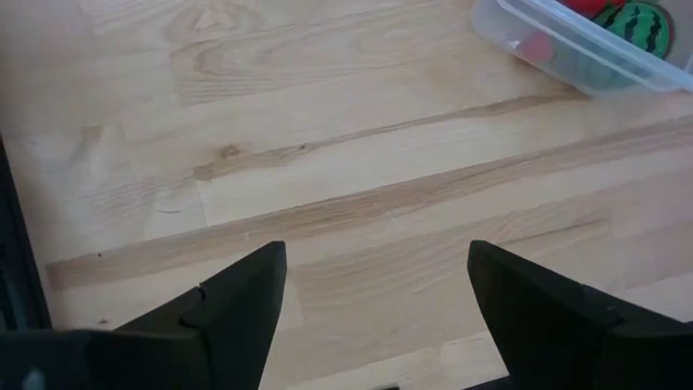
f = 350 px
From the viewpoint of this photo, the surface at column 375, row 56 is 285 mm away.
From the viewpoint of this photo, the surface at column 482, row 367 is 302 mm away.
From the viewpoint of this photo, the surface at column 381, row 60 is 286 mm away.
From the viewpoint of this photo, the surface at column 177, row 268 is 273 mm away.
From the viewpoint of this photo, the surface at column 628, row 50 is 218 mm away.
